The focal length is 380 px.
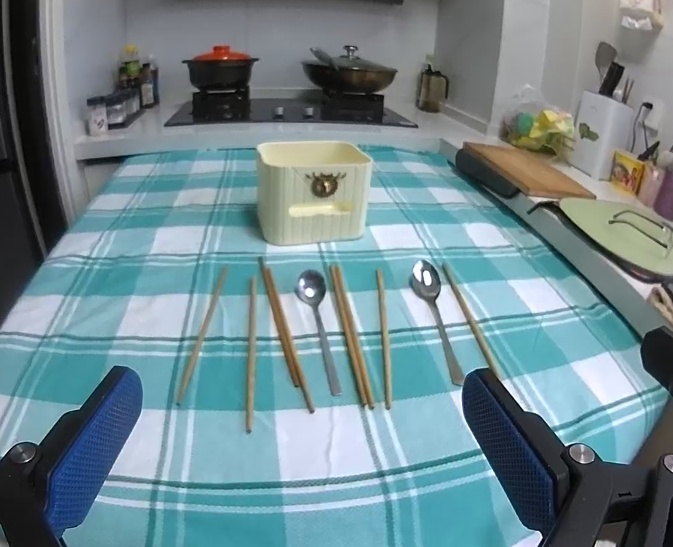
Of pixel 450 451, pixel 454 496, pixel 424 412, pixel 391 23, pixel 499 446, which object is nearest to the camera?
pixel 499 446

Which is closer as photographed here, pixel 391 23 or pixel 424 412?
pixel 424 412

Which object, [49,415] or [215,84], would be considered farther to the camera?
[215,84]

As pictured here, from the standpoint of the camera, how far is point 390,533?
0.235 metres

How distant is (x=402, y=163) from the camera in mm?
949

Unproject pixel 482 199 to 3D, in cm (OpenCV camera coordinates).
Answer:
(32.8, -16.2, 80.5)

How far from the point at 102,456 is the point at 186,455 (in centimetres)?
22.6

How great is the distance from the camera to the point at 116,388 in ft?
0.293

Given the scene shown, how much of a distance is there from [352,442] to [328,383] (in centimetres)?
7.0

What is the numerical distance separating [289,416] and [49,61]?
939mm

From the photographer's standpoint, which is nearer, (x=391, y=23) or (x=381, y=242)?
(x=381, y=242)

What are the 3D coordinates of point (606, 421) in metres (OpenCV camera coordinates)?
(0.294, 0.159, 0.316)

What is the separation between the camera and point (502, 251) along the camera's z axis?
0.607 m

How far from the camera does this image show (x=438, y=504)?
25.5cm

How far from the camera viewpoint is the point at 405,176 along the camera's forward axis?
2.831 ft

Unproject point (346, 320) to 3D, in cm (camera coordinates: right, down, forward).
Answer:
(1.1, 5.2, 43.2)

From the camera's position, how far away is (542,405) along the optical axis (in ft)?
1.124

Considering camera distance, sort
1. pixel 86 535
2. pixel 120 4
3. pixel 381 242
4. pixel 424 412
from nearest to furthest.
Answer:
1. pixel 86 535
2. pixel 424 412
3. pixel 381 242
4. pixel 120 4

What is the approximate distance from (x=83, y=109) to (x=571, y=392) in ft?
4.042

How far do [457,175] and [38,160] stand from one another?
1089 mm

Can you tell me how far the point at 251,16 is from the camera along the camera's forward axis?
1.184 meters

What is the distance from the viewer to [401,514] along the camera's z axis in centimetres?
24.8

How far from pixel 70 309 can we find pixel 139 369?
149mm
